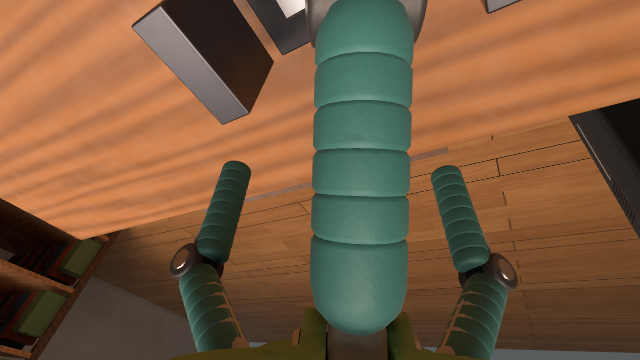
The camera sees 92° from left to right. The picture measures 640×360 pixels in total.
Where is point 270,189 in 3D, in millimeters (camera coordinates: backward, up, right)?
(-614, -19, -98)

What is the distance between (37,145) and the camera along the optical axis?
2.027ft

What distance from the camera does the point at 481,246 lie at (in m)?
0.117

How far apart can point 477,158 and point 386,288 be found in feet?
5.714

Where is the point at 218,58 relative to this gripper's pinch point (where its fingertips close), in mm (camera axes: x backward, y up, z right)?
(-123, 75, -92)

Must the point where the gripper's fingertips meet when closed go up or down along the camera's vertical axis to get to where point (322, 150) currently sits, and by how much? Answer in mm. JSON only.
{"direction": "down", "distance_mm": 20}

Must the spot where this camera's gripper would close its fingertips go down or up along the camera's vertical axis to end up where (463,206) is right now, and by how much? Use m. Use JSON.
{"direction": "down", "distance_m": 0.035}

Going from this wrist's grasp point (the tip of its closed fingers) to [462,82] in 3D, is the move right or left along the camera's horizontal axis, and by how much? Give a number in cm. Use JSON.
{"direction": "right", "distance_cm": 16.8}

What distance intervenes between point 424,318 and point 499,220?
78.34 inches

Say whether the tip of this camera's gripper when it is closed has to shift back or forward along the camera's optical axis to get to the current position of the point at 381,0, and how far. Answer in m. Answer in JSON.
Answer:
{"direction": "back", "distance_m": 0.090}

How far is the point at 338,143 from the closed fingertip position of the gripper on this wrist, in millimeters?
92

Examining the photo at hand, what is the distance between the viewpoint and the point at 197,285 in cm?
10.7

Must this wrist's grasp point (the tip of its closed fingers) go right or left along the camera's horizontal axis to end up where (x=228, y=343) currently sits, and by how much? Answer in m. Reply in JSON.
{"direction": "left", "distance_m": 0.035}

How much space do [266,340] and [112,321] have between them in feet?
7.992

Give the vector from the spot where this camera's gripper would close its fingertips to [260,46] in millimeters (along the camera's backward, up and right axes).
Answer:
(-182, 110, -69)

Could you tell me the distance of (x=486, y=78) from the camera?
37.6 centimetres

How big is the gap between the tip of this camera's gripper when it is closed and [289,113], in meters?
0.346

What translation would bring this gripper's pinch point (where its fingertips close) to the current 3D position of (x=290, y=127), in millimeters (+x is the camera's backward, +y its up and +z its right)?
(-354, 58, -55)

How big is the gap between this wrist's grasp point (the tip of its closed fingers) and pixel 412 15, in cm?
8.7

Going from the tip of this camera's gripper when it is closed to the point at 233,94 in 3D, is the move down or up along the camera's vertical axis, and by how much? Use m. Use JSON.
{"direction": "up", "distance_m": 0.048}
